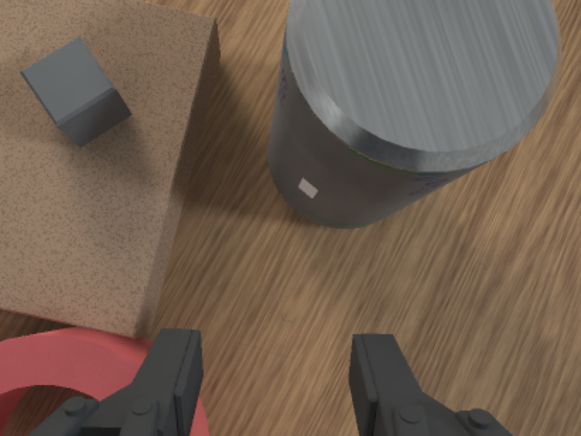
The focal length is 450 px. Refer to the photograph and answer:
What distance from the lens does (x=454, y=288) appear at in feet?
0.725

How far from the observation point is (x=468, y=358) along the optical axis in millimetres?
216

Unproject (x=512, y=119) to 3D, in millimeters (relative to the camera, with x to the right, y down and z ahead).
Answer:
(55, -24, 117)

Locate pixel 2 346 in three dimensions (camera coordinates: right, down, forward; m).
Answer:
(-0.103, 0.046, 0.152)

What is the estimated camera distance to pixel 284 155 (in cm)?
16.7

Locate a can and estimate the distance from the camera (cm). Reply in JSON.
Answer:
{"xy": [406, 65], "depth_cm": 11.6}

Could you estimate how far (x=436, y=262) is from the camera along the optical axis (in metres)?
0.222

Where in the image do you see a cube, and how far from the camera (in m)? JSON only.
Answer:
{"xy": [77, 92], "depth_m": 0.160}

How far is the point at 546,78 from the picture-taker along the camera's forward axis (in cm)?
11.9

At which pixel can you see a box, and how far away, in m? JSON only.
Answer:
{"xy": [58, 194], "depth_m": 0.178}

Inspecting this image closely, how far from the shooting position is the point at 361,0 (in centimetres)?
11.8

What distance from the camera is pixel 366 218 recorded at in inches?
7.36

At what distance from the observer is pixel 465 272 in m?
0.223
